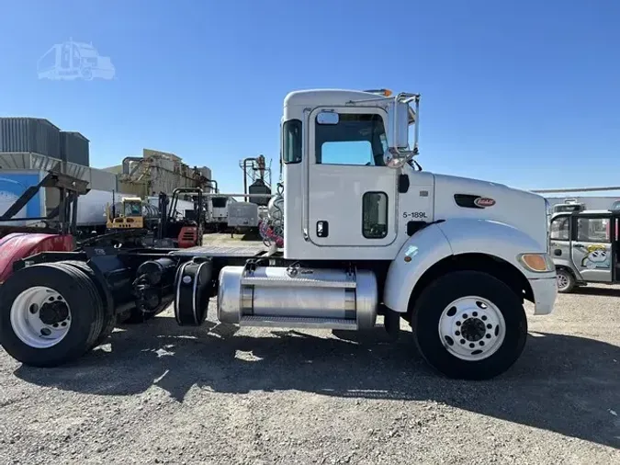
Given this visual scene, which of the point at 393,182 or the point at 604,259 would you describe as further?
the point at 604,259

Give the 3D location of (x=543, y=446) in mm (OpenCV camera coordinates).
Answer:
(1747, 1599, 3119)

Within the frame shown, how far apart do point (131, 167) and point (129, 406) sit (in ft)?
162

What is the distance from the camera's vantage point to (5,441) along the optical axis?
3.12m

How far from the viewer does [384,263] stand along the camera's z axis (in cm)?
506

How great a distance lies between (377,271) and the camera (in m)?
5.05

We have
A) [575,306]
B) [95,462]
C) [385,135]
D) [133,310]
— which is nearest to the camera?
[95,462]

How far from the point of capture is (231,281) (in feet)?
15.8

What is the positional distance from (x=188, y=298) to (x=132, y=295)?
991mm

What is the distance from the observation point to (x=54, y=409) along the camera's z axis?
11.9 feet

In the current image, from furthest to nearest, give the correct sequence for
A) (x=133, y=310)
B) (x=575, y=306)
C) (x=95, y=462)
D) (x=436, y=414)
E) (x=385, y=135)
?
(x=575, y=306), (x=133, y=310), (x=385, y=135), (x=436, y=414), (x=95, y=462)

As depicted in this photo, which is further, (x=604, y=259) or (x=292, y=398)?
(x=604, y=259)

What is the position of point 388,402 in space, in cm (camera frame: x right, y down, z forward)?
(73, 156, 384)

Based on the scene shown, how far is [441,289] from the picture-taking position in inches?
173

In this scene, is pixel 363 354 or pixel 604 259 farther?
pixel 604 259

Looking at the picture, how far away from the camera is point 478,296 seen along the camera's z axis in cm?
436

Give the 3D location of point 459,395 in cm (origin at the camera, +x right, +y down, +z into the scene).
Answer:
(143, 156, 398)

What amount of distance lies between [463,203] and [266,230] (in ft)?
8.68

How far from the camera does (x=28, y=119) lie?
4278cm

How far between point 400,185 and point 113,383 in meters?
3.70

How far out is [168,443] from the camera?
3115 millimetres

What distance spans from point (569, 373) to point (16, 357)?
20.1ft

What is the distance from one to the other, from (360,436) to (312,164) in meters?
2.87
